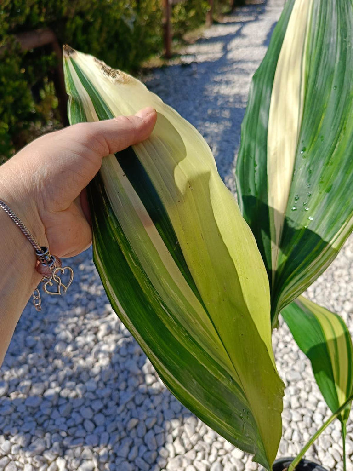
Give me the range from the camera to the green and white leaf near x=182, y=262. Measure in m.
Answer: 0.437m
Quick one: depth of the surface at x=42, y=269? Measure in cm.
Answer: 48.0cm
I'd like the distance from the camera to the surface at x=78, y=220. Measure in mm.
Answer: 511mm
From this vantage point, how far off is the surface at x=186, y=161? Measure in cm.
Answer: 44.7cm
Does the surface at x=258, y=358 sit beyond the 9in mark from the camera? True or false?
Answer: true
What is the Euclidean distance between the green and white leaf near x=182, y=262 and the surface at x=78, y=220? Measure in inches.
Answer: 4.9in
